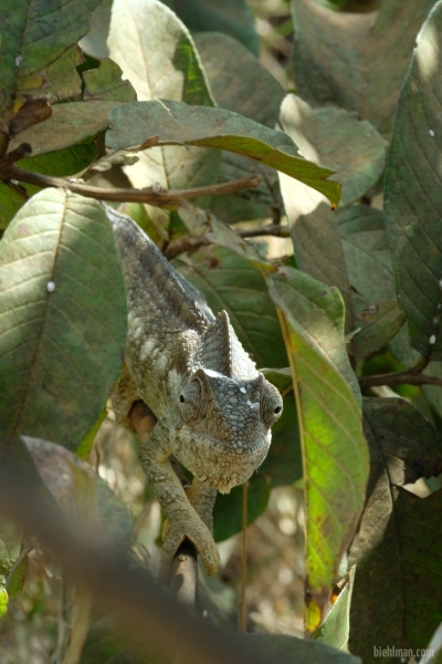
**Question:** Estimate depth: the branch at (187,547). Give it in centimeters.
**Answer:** 52.2

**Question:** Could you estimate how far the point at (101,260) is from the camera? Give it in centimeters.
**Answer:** 45.2

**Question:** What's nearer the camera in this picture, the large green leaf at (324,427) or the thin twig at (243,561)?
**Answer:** large green leaf

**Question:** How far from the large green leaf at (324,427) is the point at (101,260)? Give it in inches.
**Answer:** 3.6

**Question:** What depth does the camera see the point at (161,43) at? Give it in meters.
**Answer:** 0.637

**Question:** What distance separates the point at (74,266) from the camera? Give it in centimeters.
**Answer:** 45.0

